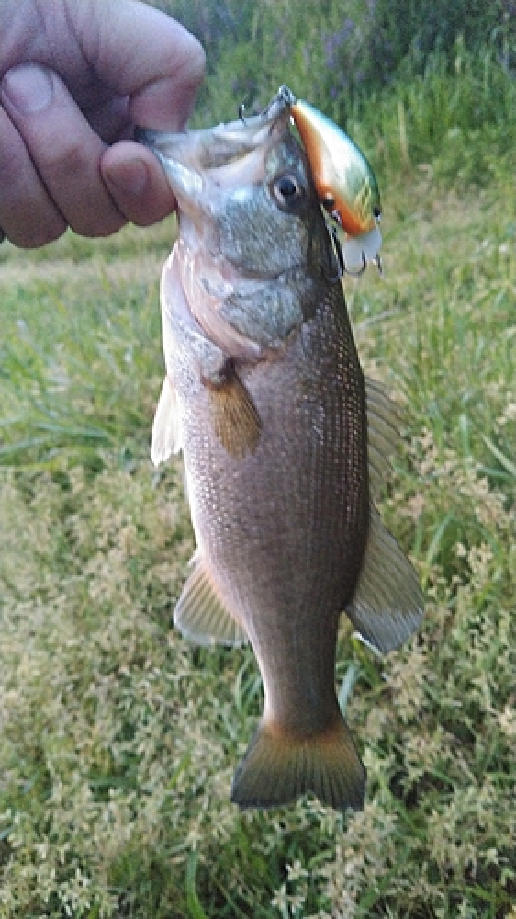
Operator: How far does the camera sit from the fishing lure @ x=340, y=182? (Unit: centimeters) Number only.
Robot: 48.7
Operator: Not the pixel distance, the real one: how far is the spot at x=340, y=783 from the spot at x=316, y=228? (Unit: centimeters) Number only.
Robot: 22.6
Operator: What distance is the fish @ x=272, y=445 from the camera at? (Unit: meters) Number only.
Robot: 0.543
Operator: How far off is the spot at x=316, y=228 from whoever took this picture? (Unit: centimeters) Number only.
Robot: 53.6
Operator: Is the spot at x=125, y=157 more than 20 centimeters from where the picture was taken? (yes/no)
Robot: yes
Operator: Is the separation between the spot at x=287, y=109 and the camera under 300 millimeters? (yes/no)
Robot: no
